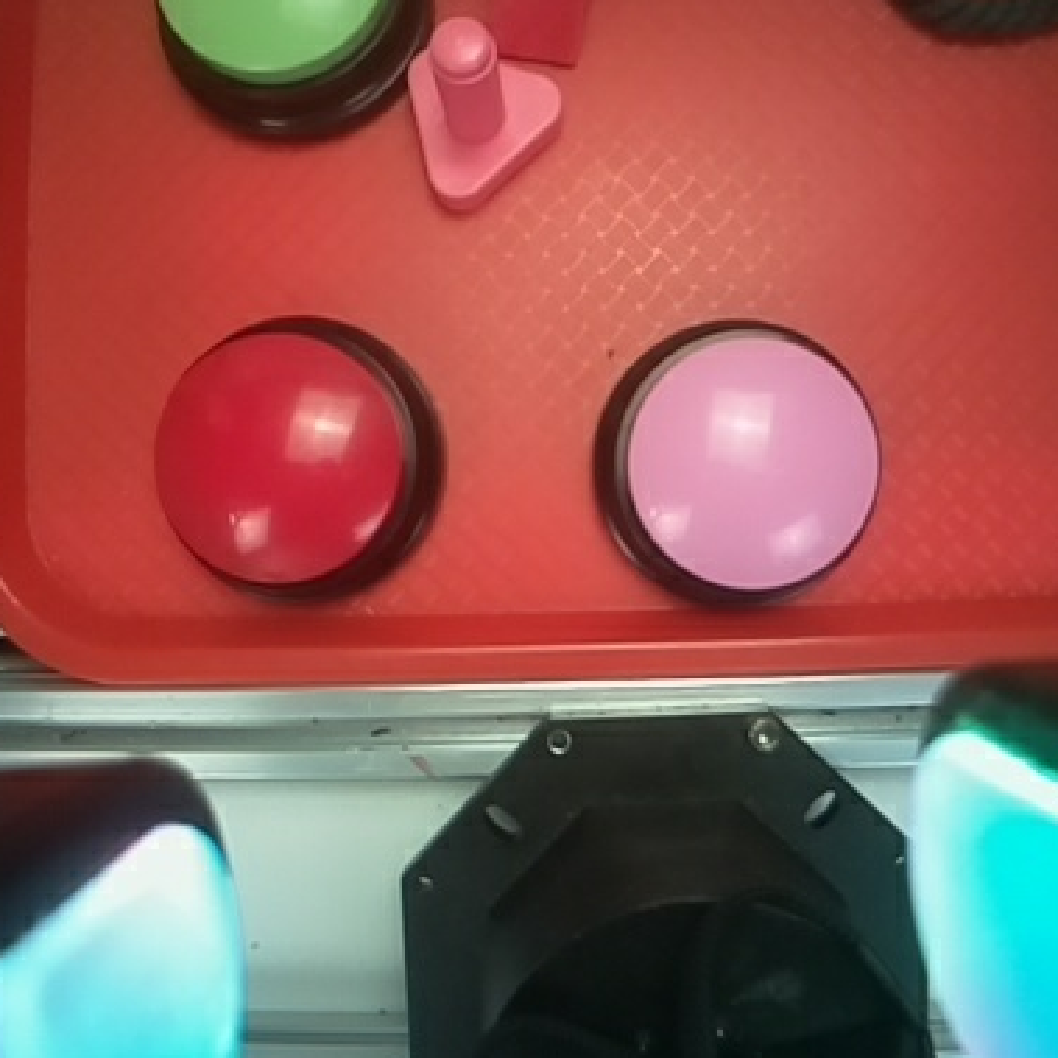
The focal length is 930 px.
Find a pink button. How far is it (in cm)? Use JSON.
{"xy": [749, 462], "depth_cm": 25.7}
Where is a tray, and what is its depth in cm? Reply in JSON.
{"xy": [1048, 358], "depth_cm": 29.4}
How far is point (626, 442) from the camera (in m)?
0.261
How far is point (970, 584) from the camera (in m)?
0.292
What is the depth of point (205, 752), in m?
0.282
